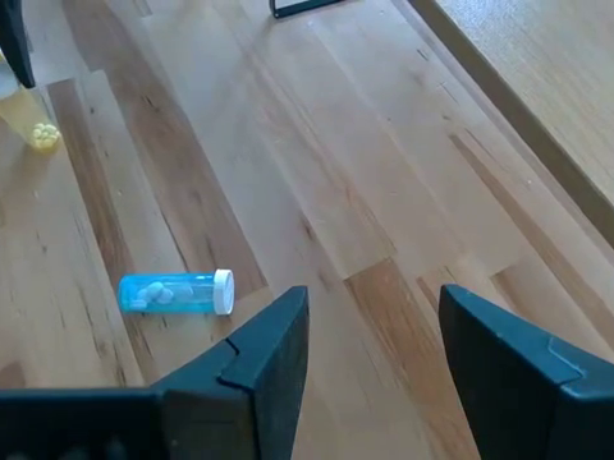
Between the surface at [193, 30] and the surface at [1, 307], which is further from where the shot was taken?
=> the surface at [193, 30]
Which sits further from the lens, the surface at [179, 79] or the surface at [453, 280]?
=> the surface at [179, 79]
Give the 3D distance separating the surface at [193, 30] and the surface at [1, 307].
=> 26cm
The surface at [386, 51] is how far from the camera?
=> 36cm
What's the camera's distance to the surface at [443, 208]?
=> 30cm
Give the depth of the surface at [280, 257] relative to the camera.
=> 28cm
